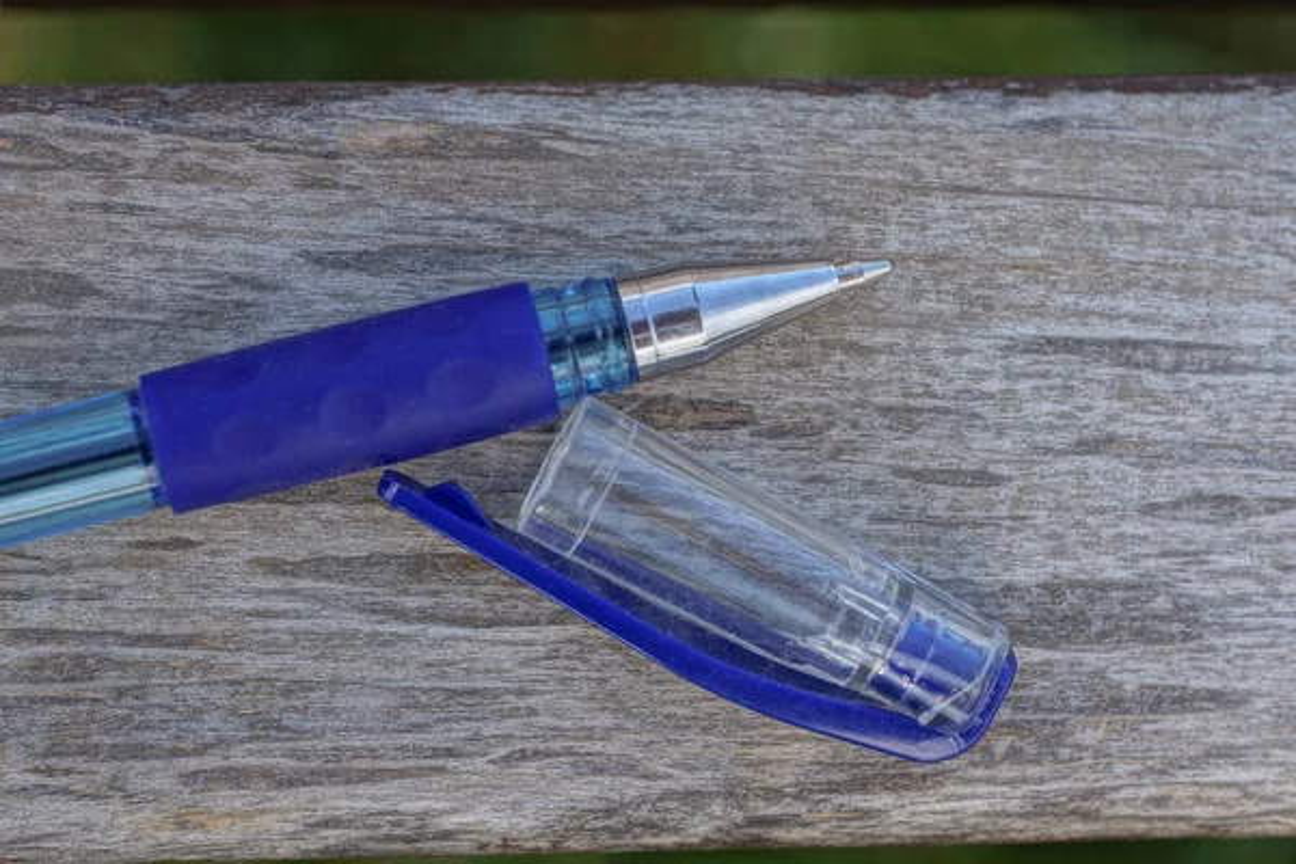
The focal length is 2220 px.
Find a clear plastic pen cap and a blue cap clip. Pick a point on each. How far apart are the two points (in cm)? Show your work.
Clear plastic pen cap: at (757, 573), depth ≈ 17.9 cm
Blue cap clip: at (685, 636), depth ≈ 18.2 cm
Offset in the image plane ≈ 0.8 cm
Depth offset = 18.2 - 17.9 = 0.3 cm
Total distance = sqrt(offset in the image plane^2 + depth offset^2) = sqrt(0.8^2 + 0.3^2) = 0.9 cm
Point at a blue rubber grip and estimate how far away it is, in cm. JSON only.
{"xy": [348, 396], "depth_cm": 17.0}
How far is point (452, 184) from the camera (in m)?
0.18
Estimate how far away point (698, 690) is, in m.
0.18
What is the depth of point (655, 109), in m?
0.18
